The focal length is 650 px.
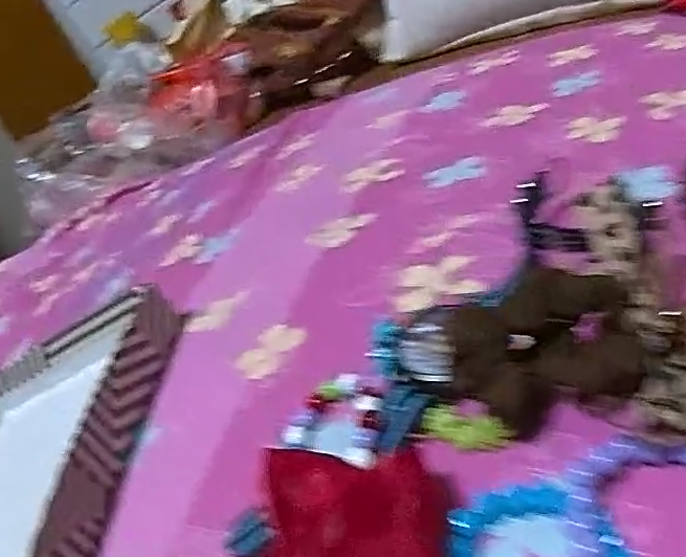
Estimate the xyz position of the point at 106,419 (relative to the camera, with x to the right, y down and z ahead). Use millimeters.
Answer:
(-129, 68, 327)

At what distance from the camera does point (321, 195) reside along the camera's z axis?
486mm

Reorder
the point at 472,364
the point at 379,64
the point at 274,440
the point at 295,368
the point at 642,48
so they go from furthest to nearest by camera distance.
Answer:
the point at 379,64
the point at 642,48
the point at 295,368
the point at 274,440
the point at 472,364

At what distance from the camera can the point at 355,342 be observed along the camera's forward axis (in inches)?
12.25

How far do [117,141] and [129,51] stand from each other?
6.72 inches

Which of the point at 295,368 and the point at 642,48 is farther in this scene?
the point at 642,48

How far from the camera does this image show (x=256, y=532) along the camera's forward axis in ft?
0.748

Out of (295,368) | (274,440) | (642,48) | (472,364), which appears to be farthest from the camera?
(642,48)

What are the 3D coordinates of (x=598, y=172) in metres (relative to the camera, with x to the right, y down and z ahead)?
(0.135, -0.064, 0.334)

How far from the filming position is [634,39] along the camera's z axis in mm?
493

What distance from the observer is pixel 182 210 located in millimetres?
652

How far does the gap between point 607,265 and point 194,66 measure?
0.904m

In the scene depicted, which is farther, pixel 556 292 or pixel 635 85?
pixel 635 85

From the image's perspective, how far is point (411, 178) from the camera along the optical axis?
1.423 feet

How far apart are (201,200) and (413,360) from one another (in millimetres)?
449

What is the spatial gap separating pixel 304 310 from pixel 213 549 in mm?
148

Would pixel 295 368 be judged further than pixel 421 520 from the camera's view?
Yes

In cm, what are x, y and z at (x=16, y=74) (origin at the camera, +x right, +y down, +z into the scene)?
(-76.3, -52.4, 133.2)

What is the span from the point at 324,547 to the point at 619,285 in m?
0.135

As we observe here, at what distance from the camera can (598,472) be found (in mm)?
175

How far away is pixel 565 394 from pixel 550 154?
20.0 cm

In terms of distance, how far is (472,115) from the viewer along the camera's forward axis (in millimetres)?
481

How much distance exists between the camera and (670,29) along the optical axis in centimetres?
48.6
